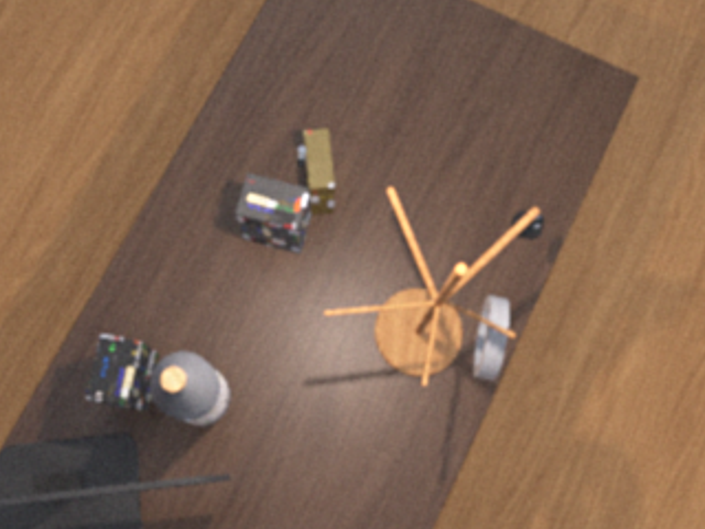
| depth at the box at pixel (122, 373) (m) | 1.35 |
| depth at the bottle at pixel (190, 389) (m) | 1.24 |
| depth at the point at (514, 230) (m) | 1.26 |
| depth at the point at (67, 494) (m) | 1.05 |
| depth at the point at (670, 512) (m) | 2.26 |
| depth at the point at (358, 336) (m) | 1.54 |
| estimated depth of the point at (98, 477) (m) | 1.47 |
